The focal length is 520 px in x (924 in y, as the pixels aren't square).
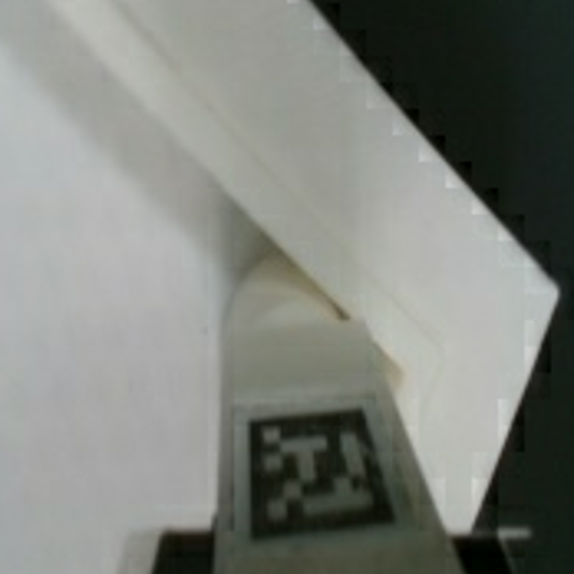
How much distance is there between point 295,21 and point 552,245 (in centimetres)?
8.7

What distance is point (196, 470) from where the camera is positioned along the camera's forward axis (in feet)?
0.47

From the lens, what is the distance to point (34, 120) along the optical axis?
0.12 meters

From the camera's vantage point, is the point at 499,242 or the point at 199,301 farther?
the point at 199,301

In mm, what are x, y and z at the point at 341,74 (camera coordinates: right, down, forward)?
(11, -24, 105)

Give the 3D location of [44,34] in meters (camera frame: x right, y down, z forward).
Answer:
(-0.056, -0.033, 0.121)

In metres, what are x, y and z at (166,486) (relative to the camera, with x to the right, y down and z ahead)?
(-0.033, 0.030, 0.142)

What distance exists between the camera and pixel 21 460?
0.14 m

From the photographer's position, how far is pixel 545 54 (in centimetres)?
13.7

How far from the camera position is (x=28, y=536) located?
0.460 feet

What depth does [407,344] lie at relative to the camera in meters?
0.12

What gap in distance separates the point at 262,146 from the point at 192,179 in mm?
30

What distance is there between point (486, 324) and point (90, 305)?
9.6cm

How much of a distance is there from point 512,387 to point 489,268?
0.057 feet

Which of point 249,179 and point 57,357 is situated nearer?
point 249,179

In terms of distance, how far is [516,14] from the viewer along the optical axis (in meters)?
0.14

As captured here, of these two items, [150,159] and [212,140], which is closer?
[212,140]

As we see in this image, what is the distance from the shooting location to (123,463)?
14.0 cm

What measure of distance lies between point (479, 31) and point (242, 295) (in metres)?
0.07

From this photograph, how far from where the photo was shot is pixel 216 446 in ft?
0.46

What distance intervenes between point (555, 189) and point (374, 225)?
0.06 meters
